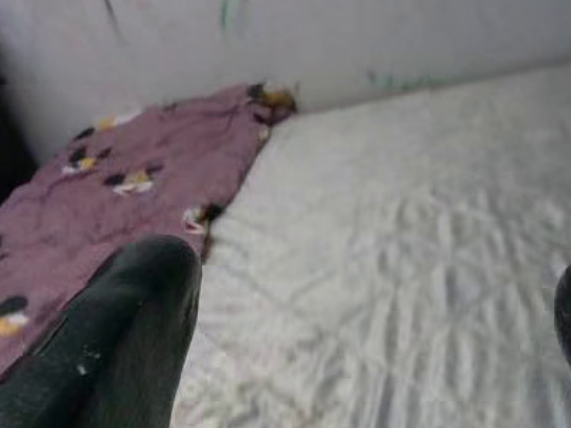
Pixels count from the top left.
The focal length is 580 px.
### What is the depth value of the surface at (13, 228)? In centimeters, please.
121.6cm

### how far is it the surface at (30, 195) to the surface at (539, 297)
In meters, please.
1.146m

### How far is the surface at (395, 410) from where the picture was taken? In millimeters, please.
512mm

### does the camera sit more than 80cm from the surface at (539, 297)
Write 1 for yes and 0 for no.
0

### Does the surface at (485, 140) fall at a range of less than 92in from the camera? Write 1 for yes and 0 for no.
1

